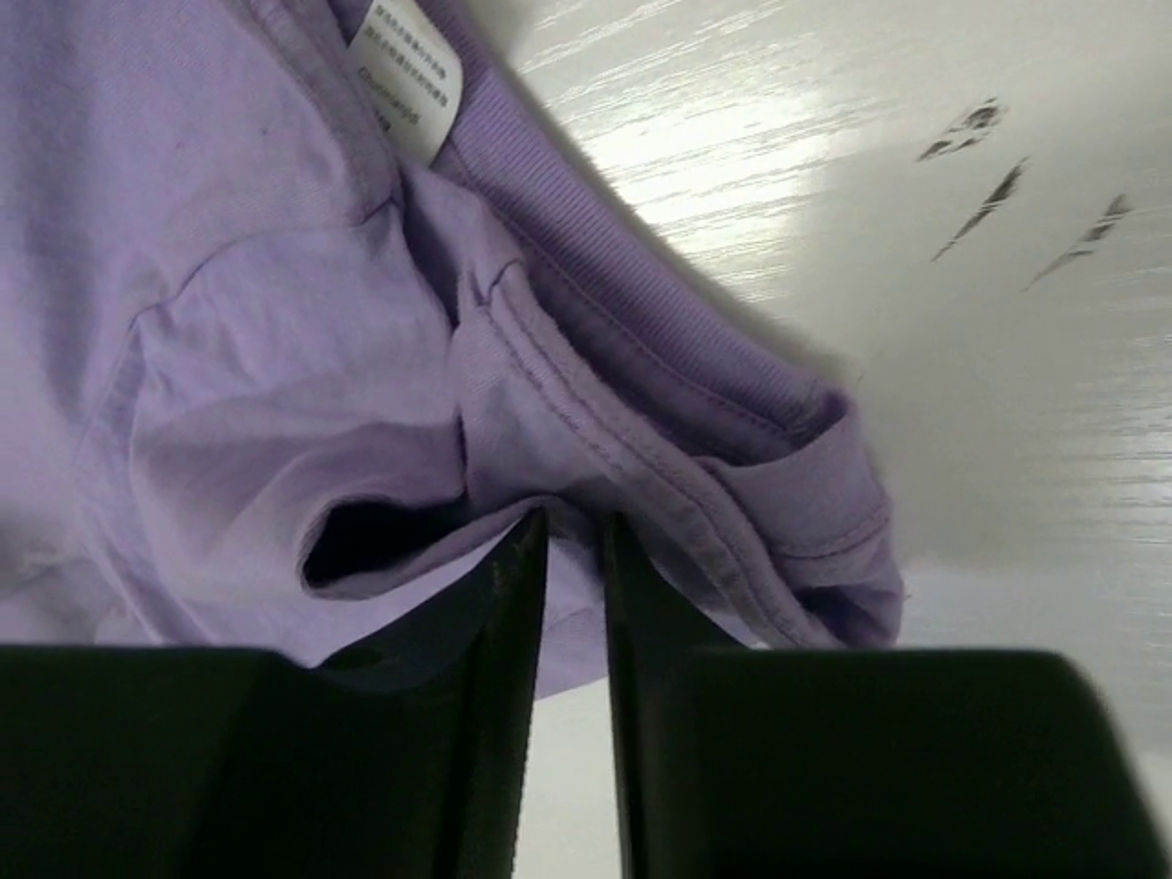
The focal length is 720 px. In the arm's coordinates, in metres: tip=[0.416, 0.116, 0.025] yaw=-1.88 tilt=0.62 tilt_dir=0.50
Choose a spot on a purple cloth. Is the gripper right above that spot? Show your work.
Purple cloth: pixel (270, 321)
Where the gripper would land: (574, 526)
Offset right in the picture ≈ -0.075 m
Offset up in the picture ≈ 0.034 m
Picture right, in the arm's axes = (cos(yaw), sin(yaw)) = (cos(-1.88), sin(-1.88)) = (-0.304, -0.953)
Picture up, in the arm's axes = (-sin(yaw), cos(yaw)) = (0.953, -0.304)
Move = offset right × picture right + offset up × picture up = -0.075 × (-0.304, -0.953) + 0.034 × (0.953, -0.304) = (0.055, 0.061) m
Target = tip + move = (0.416, 0.116) + (0.055, 0.061) = (0.471, 0.177) m
Length of the move = √(0.055² + 0.061²) = 0.082 m
Lined up (within 0.02 m)? 0.082 ≥ 0.02, so no
